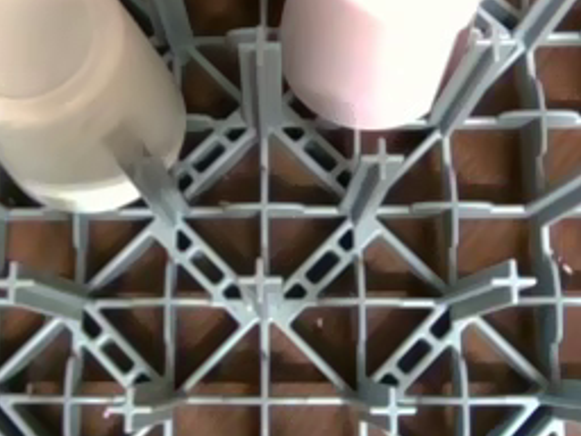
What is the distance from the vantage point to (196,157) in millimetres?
304

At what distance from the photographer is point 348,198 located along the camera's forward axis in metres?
0.292

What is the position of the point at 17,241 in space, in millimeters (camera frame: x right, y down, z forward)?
(-116, 10, 307)

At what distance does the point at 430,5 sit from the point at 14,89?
0.421ft

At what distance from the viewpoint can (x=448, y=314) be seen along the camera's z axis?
11.62 inches

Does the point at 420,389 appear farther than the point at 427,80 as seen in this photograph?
Yes

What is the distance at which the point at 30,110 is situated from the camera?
21.4 centimetres

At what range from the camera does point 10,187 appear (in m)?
0.304

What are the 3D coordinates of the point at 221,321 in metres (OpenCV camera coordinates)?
(-0.029, 0.042, 0.300)

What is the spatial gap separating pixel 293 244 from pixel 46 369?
0.113m

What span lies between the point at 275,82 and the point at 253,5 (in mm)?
78

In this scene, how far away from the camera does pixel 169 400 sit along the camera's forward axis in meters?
0.276

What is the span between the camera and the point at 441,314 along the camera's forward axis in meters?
0.294

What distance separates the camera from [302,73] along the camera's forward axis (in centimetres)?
28.2

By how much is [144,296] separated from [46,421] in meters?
0.063

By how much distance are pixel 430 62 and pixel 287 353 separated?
12.5 centimetres

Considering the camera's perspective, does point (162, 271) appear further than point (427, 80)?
Yes

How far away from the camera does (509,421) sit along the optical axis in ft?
0.956

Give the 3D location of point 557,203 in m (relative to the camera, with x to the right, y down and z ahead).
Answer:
(0.100, -0.005, 0.281)

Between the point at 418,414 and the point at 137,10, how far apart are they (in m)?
0.208
